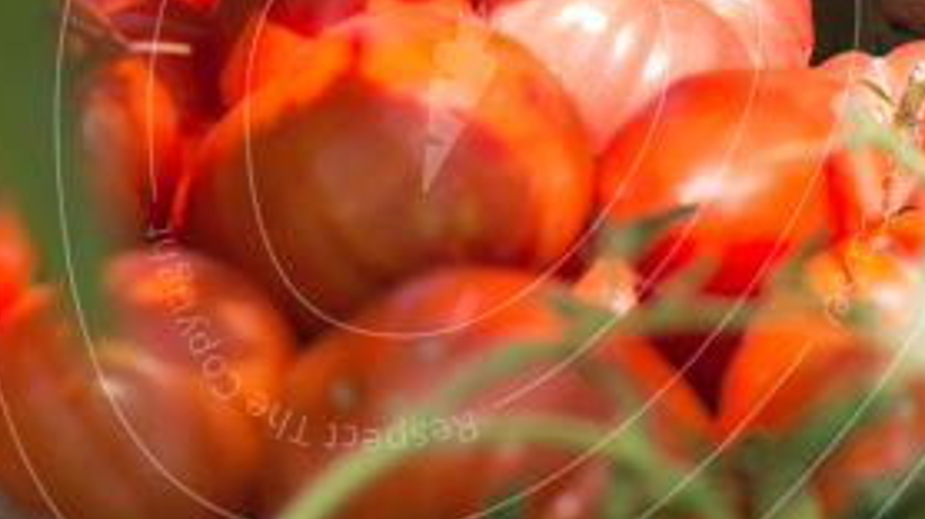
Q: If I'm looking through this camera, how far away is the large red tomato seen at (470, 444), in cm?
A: 76.0 centimetres
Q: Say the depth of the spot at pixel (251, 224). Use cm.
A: 83.7 centimetres
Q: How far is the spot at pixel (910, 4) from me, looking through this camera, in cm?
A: 102.7 centimetres
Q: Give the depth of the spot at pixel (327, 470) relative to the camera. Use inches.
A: 30.2 inches
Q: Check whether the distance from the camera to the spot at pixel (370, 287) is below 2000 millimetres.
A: yep
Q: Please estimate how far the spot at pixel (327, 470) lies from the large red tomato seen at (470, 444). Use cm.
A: 3.2 centimetres
